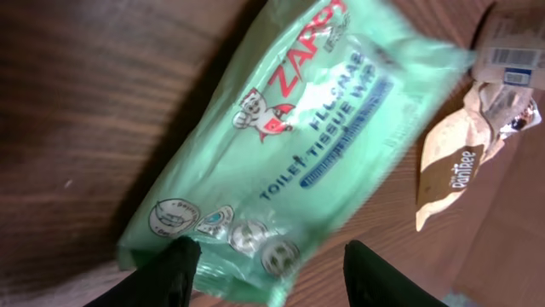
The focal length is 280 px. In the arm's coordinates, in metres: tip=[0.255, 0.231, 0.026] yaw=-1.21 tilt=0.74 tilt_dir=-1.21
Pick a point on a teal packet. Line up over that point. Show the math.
Teal packet: at (239, 192)
Going straight down, the gripper lands at: (240, 229)
Error right in the picture ≈ 0.002 m
Error up in the picture ≈ 0.016 m
Picture right, in the arm's axes = (cos(yaw), sin(yaw)) = (cos(-1.21), sin(-1.21)) = (0.353, -0.936)
Picture up, in the arm's axes = (-sin(yaw), cos(yaw)) = (0.936, 0.353)
Move = error right · picture right + error up · picture up = 0.002 · (0.353, -0.936) + 0.016 · (0.936, 0.353) = (0.016, 0.004) m
Target = tip + move = (0.255, 0.231) + (0.016, 0.004) = (0.271, 0.235) m
Distance to move = √(0.016² + 0.004²) = 0.016 m
Lined up to begin with (within 0.02 m)? 0.016 < 0.02, so yes
